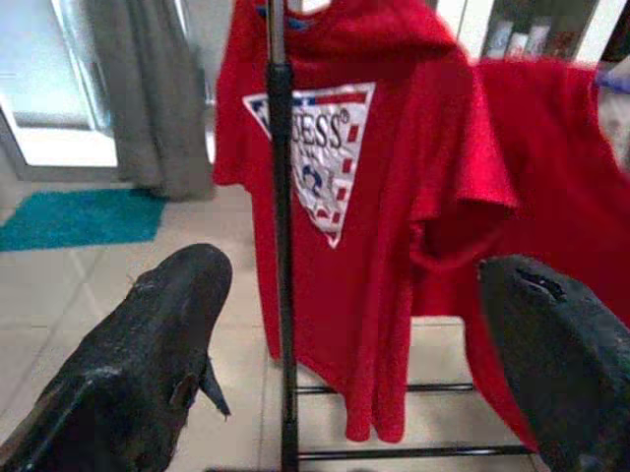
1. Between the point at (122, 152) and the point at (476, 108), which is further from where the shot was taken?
The point at (122, 152)
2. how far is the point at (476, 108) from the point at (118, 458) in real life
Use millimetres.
328 mm
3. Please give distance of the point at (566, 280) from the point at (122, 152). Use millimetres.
1364 mm
